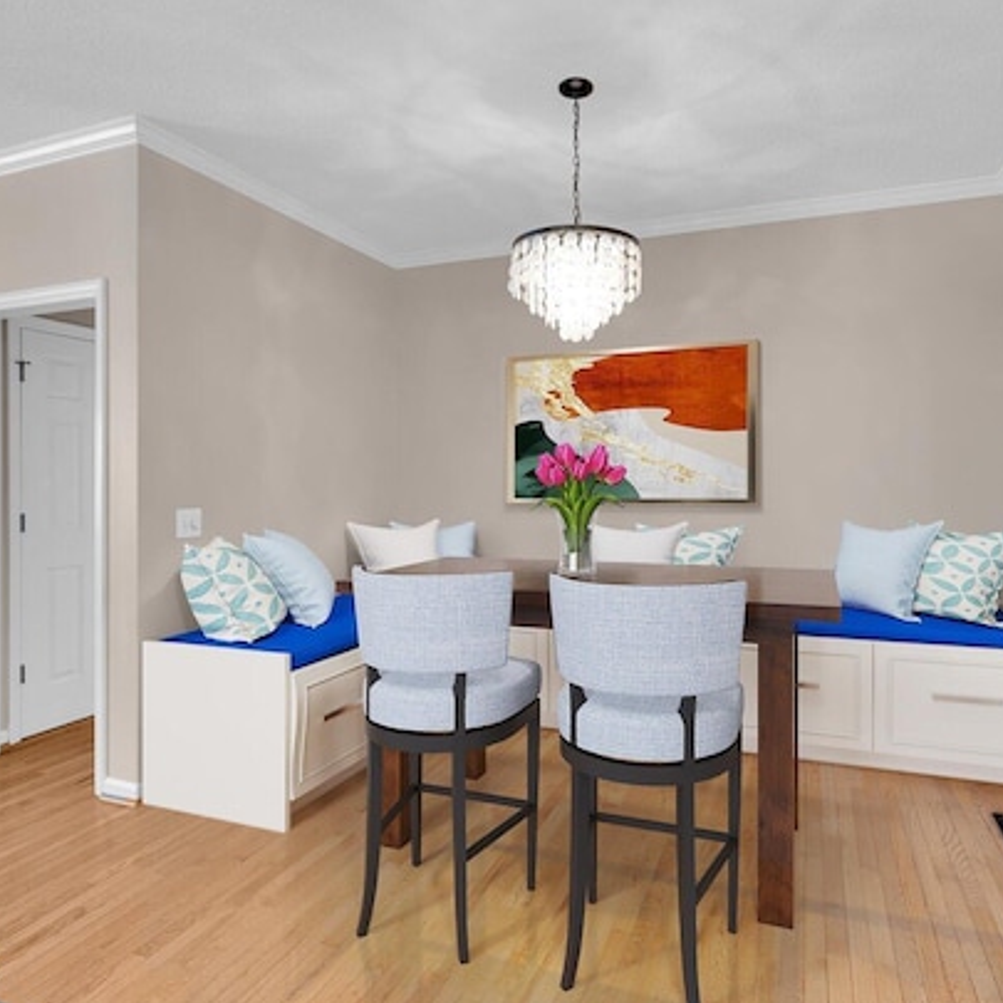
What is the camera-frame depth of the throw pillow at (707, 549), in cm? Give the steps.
Edges: (675, 546), (738, 546)
Physical size across the line of sight ≈ 31.9 cm
Size in the image = 738 - 675 = 63 px
Focal length ≈ 720 px
Distance from the camera = focal length * physical size / size in the image = 720 * 31.9 / 63 = 364.6 cm
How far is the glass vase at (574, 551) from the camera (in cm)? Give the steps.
Edges: (590, 524), (590, 577)
Physical size across the line of sight ≈ 17.6 cm
Size in the image = 577 - 524 = 53 px
Distance from the camera = focal length * physical size / size in the image = 720 * 17.6 / 53 = 239.1 cm
